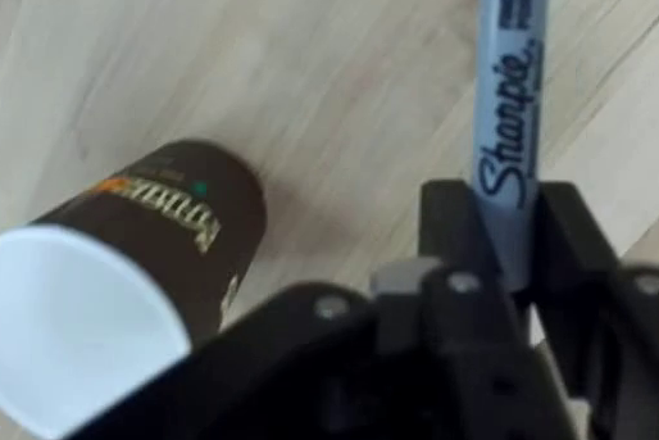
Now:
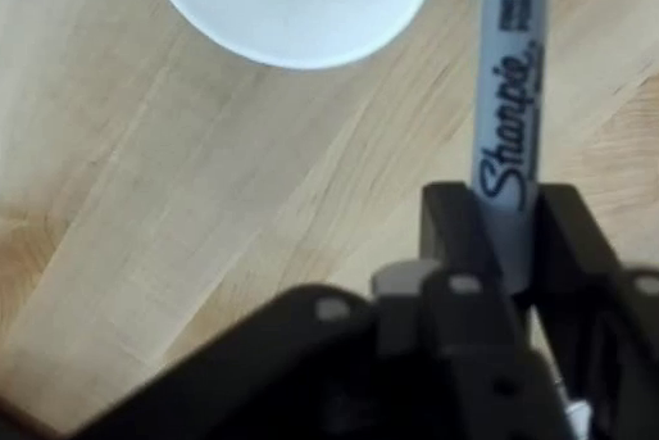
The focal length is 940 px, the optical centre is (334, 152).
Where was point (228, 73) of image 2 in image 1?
hidden
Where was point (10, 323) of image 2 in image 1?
out of view
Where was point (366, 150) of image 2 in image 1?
out of view
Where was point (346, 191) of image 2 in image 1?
out of view
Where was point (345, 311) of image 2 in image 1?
on the gripper
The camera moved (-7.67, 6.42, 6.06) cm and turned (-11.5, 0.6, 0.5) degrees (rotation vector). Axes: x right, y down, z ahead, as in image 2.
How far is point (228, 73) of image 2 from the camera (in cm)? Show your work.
In image 1: hidden, so can't triangulate
Depth ≈ 43.3 cm
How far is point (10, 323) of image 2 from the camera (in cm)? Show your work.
In image 1: out of view, so can't triangulate
Depth ≈ 59.3 cm
